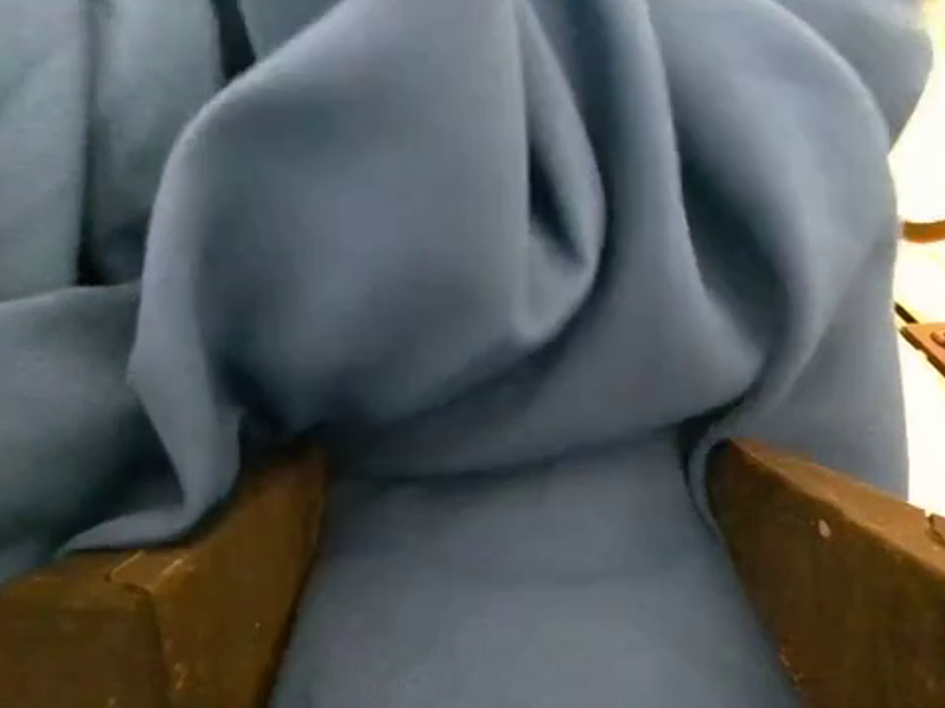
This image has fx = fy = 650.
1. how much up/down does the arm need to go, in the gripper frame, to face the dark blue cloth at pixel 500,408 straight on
The dark blue cloth at pixel 500,408 is 0.6 inches up.
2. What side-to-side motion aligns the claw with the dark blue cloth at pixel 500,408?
0.2 inches to the left.
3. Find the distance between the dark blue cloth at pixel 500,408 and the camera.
3.7 inches.
